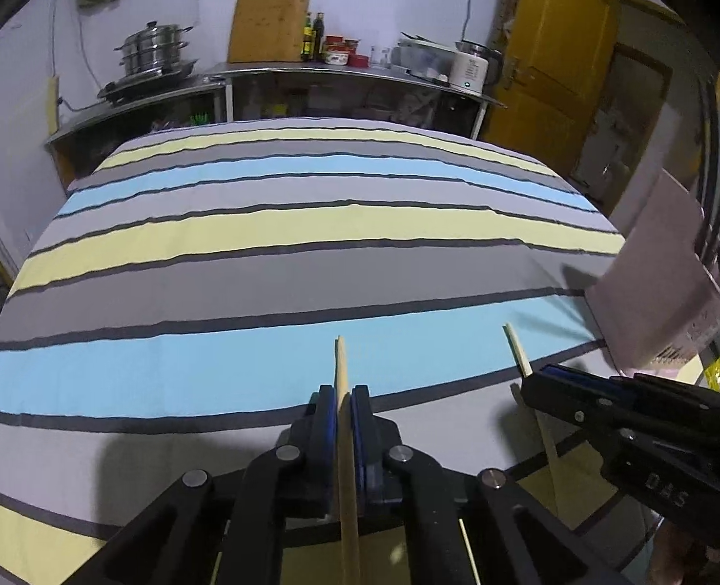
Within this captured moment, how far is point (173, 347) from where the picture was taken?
0.409 ft

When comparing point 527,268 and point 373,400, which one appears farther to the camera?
point 527,268

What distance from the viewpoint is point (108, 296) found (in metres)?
0.135

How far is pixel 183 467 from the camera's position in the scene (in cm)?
9.0

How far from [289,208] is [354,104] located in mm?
1295

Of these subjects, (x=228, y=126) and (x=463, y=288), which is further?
(x=228, y=126)

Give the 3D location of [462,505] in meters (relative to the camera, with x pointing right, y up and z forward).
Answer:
(0.028, -0.055, 0.061)

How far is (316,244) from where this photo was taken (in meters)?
0.188

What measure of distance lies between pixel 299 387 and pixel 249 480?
0.207ft

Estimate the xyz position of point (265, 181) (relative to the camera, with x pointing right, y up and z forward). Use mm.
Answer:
(-79, 96, 236)

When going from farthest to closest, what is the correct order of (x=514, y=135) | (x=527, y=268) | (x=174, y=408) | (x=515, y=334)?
(x=514, y=135), (x=527, y=268), (x=515, y=334), (x=174, y=408)

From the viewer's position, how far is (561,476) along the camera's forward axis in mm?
107

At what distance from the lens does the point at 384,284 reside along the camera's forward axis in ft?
0.571

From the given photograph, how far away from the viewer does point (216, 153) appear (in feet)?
0.896

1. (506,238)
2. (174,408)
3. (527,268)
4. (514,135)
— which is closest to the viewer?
(174,408)

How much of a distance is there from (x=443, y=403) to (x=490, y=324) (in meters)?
0.063

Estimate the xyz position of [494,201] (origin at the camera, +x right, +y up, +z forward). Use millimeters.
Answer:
(141, 96, 281)

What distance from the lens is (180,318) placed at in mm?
136

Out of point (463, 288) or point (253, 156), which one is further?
point (253, 156)

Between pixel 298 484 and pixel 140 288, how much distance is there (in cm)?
14.8

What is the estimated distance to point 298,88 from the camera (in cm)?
108.5

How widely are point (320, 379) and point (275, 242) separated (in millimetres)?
97

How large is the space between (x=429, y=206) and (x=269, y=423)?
0.683 feet
